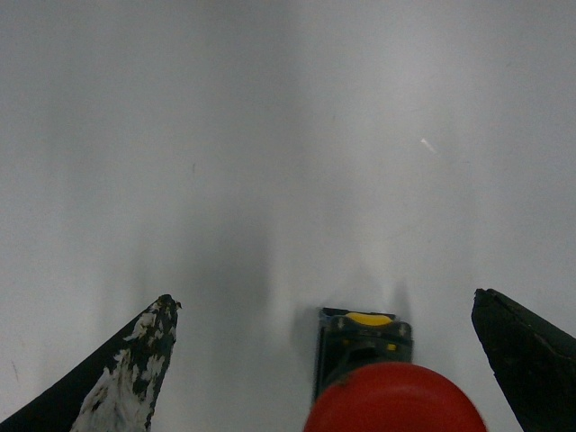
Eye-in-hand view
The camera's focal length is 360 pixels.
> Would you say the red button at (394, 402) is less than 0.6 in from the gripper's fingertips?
no
